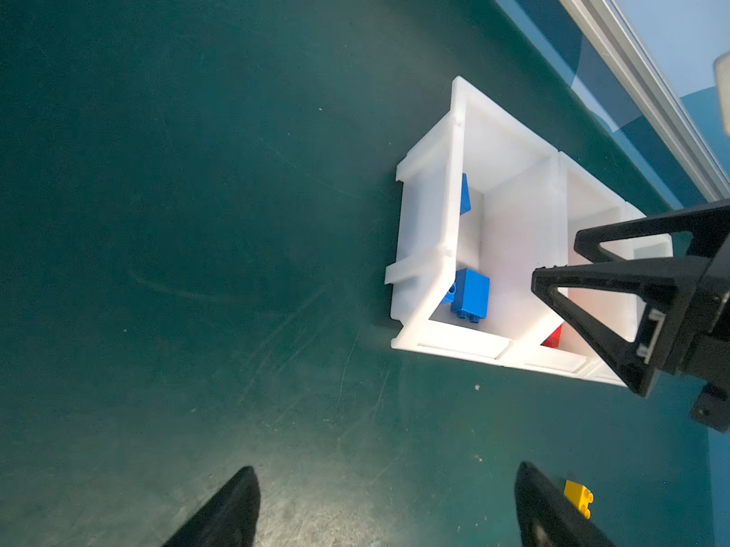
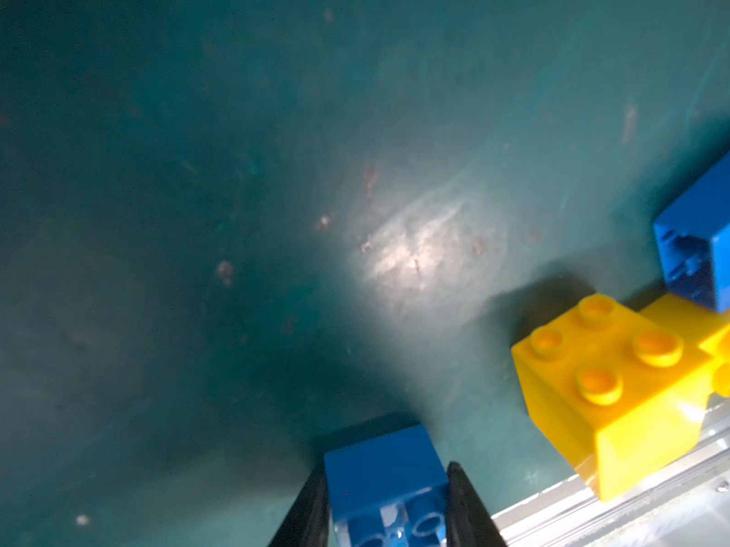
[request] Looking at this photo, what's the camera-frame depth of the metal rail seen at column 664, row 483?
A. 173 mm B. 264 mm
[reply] A
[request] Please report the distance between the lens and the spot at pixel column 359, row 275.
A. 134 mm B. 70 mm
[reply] B
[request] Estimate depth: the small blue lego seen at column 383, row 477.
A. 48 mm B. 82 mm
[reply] B
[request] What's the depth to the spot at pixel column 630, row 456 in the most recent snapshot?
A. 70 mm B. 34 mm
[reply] A
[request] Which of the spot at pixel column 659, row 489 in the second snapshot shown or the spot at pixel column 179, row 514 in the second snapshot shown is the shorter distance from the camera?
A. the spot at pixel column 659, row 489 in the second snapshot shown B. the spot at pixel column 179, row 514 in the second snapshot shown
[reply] B
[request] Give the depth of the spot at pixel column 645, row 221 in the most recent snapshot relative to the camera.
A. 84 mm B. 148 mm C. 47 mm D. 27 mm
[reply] A
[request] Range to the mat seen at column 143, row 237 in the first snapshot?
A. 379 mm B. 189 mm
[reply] B
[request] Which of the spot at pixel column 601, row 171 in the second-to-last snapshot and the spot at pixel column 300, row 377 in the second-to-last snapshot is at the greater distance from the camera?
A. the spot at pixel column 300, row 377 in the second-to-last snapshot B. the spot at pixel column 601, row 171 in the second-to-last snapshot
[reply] B
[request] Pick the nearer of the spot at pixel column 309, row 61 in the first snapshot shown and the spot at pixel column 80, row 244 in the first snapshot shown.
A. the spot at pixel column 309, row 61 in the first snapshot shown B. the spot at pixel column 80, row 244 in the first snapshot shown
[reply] B
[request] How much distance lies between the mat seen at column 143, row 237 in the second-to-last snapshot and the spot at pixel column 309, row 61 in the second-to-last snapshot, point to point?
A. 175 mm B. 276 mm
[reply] A
